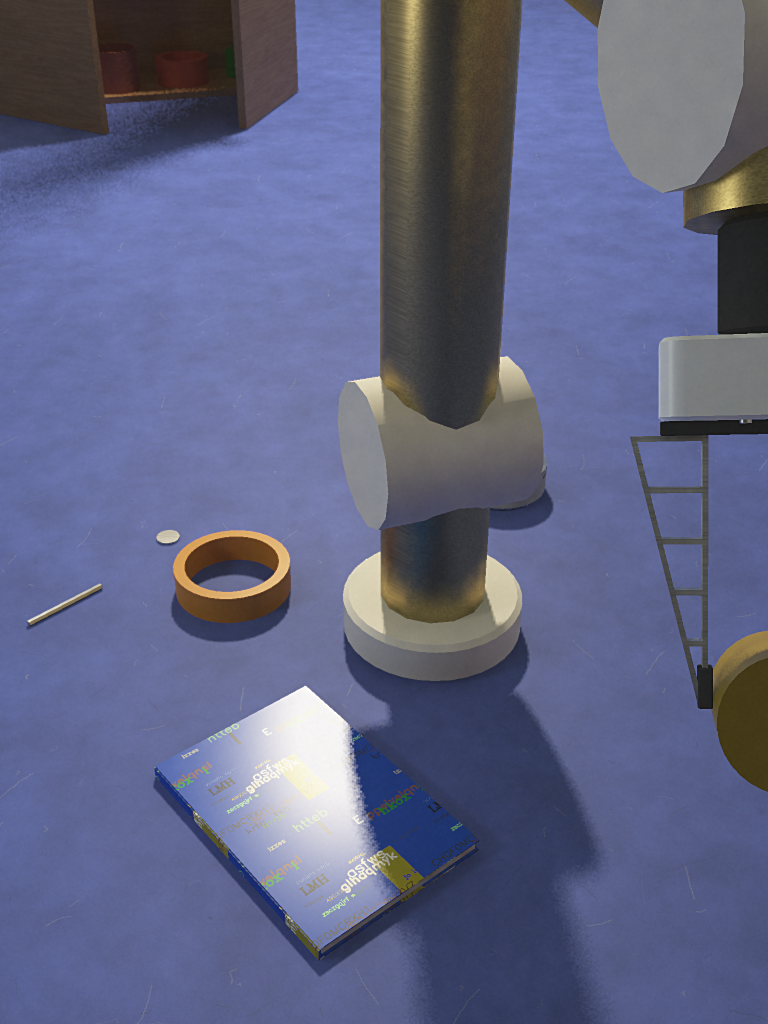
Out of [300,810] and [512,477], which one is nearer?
[300,810]

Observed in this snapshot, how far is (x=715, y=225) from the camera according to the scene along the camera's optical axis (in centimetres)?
48.8

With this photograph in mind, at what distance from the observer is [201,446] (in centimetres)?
114.4

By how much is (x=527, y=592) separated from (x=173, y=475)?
36.2cm

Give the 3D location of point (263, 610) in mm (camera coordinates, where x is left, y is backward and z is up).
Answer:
(95, -922, -78)

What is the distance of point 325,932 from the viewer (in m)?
0.67

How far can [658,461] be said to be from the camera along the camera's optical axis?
1.12 meters

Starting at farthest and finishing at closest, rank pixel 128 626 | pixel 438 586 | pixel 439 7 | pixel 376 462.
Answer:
pixel 128 626 → pixel 438 586 → pixel 376 462 → pixel 439 7

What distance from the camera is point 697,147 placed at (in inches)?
17.59

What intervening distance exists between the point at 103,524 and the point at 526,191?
101.8 cm

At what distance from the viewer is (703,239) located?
5.309 ft

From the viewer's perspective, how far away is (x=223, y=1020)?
0.63m

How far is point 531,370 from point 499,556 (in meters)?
0.35

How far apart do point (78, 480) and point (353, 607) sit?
35.3cm

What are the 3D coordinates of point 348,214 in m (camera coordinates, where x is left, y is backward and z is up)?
(0.052, -1.698, 0.432)

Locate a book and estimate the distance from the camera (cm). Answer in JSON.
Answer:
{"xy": [315, 818], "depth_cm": 74.0}

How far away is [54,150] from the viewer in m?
1.95

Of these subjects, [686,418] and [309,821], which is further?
[309,821]
